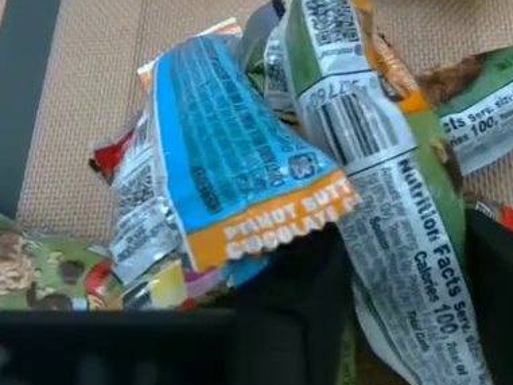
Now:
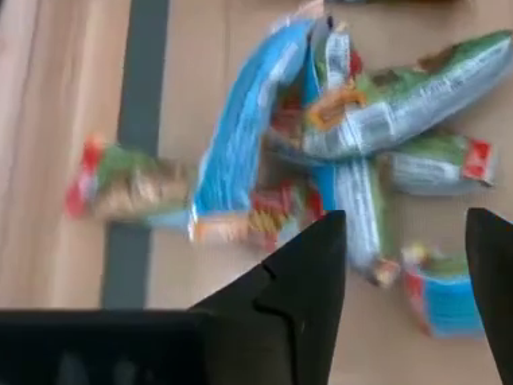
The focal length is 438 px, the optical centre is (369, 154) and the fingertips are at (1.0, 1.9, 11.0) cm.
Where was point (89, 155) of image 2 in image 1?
out of view
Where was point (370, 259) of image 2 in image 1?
out of view
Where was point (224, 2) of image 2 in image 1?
out of view
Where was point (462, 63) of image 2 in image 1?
[496, 89]
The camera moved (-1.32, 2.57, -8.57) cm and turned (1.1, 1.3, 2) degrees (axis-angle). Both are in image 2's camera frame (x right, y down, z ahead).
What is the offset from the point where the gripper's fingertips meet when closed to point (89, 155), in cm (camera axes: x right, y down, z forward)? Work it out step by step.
Match in image 1: out of view, so can't triangulate
Estimated depth ≈ 22.5 cm
Right of the camera ≈ -14.6 cm
Down from the camera ≈ 0.0 cm
From the fingertips = (right, down, depth) - fingertips = (-14.6, 0.0, 22.5) - (1.0, 1.9, 11.0) = (-15.6, -1.9, 11.5) cm
Between the fingers? no
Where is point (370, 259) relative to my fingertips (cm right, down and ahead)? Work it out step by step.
Match in image 1: out of view, so can't triangulate
Estimated depth ≈ 18.3 cm
Right of the camera = (x - centre x) × depth / focal length = (370 - 369) × 18.3 / 438 = 0.0 cm
Down from the camera = (y - centre y) × depth / focal length = (259 - 154) × 18.3 / 438 = 4.4 cm
From the fingertips = (right, down, depth) - fingertips = (0.0, 4.4, 18.3) - (1.0, 1.9, 11.0) = (-1.0, 2.5, 7.3) cm
Between the fingers? no
